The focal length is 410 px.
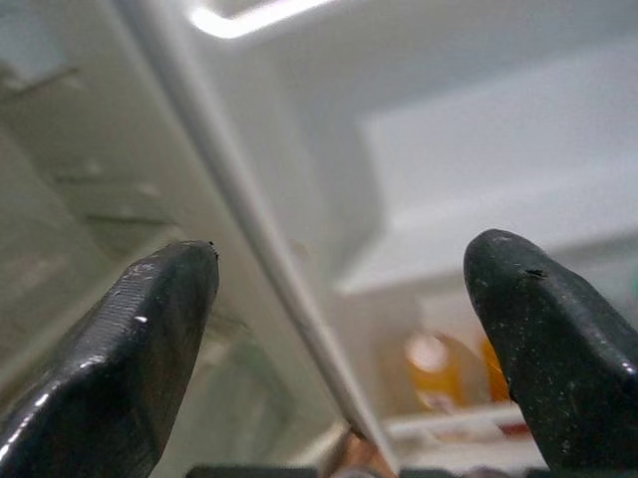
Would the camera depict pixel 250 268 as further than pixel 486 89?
Yes

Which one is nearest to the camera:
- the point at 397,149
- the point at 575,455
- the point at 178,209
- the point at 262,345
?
the point at 575,455

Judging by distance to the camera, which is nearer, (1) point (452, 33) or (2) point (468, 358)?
(1) point (452, 33)

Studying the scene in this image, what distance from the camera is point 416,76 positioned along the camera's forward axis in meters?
0.299

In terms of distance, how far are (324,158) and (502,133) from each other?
5.65 inches

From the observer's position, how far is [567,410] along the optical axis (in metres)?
0.066

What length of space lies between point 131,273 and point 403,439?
1.565 ft

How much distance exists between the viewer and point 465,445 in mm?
489

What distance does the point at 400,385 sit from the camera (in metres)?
0.465

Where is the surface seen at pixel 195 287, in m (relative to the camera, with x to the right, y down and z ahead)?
(-0.026, 0.010, 0.083)

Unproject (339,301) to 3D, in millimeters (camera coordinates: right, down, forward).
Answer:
(16, 54, 349)

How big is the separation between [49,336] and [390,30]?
39.3 centimetres

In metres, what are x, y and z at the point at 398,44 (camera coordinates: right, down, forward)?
(0.054, -0.136, 0.283)

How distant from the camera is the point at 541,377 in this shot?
0.072 metres

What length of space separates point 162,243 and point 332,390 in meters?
0.313

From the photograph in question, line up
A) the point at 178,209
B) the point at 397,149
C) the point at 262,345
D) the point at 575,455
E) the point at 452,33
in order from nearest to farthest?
the point at 575,455, the point at 452,33, the point at 397,149, the point at 178,209, the point at 262,345

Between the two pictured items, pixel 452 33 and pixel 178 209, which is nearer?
pixel 452 33

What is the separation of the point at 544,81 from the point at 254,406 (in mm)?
536

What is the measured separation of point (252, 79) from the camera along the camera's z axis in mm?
254

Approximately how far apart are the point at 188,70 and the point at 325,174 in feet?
0.473

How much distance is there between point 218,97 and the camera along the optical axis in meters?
0.236

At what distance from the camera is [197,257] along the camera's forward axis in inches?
3.47

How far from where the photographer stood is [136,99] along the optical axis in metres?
0.340
